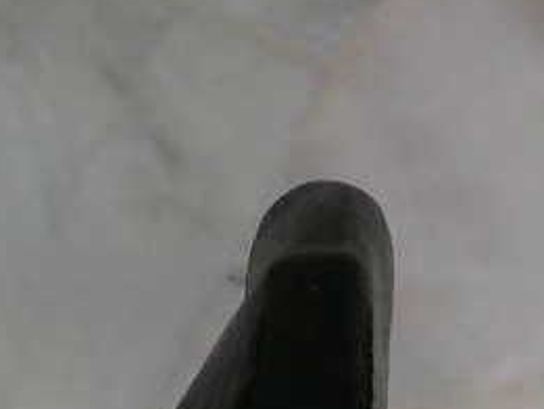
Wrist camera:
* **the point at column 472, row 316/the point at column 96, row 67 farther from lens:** The point at column 96, row 67.
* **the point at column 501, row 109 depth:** 26.0 inches.
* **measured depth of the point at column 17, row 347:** 29.5 inches.
